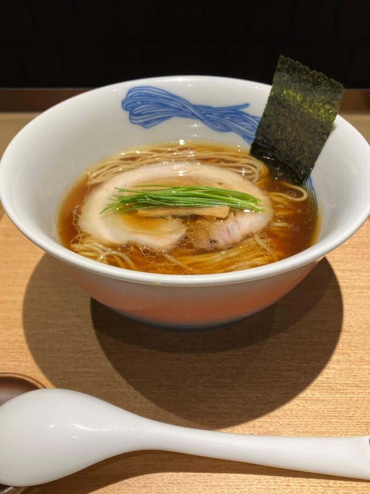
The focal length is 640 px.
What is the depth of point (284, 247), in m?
0.34
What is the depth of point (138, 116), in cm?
38.6
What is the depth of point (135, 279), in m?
0.26
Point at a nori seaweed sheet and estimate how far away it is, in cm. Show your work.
Position in the image: (296, 118)
Endpoints: (289, 179), (308, 69)
Apparent span = √((308 - 289)² + (179 - 69)²) = 112 px
Physical span ≈ 6.2 cm
Depth = focal length · physical span / apparent span = 640 · 6.2 / 112 = 35.4 cm
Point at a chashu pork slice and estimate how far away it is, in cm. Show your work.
Position in the image: (171, 224)
Endpoints: (81, 213), (270, 206)
Apparent span = √((270 - 81)² + (213 - 206)²) = 189 px
Physical span ≈ 10.4 cm
Depth = focal length · physical span / apparent span = 640 · 10.4 / 189 = 35.2 cm
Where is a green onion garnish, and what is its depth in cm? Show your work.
Position in the image: (180, 198)
Endpoints: (111, 198), (259, 199)
Apparent span = √((259 - 111)² + (199 - 198)²) = 148 px
Physical span ≈ 8.2 cm
Depth = focal length · physical span / apparent span = 640 · 8.2 / 148 = 35.5 cm
